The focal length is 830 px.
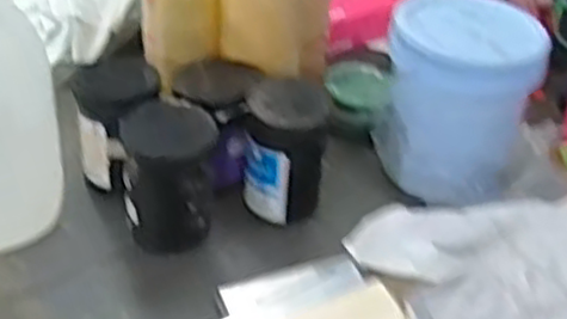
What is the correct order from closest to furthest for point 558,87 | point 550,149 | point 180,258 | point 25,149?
point 25,149
point 180,258
point 550,149
point 558,87

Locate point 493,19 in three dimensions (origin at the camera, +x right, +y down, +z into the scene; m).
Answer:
(0.277, -0.184, 1.075)

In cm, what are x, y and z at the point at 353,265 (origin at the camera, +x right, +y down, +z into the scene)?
(8.0, 12.1, 94.2)

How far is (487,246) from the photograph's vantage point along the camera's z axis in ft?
3.052

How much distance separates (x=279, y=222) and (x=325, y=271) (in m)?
0.114

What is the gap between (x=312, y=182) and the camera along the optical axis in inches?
42.18

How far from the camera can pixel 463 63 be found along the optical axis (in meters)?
0.976

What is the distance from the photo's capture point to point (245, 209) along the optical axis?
110.0 centimetres

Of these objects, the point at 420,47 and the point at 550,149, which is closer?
the point at 420,47

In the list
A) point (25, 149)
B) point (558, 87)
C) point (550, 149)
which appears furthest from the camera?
point (558, 87)

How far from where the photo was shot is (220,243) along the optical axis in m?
1.058

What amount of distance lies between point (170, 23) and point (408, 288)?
1.562 feet

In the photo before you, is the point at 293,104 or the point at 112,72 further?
the point at 112,72

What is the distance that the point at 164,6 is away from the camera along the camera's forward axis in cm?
109.0

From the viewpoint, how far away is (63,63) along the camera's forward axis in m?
1.253

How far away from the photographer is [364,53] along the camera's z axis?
1408mm

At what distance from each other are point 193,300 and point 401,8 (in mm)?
460

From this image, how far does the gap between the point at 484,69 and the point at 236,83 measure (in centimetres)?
33.7

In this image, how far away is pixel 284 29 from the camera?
1.081m

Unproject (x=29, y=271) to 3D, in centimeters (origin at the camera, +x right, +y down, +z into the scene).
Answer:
(-30.0, 13.3, 100.0)

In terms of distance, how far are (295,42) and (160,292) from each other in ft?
1.205

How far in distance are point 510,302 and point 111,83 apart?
551mm

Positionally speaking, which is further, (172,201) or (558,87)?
(558,87)
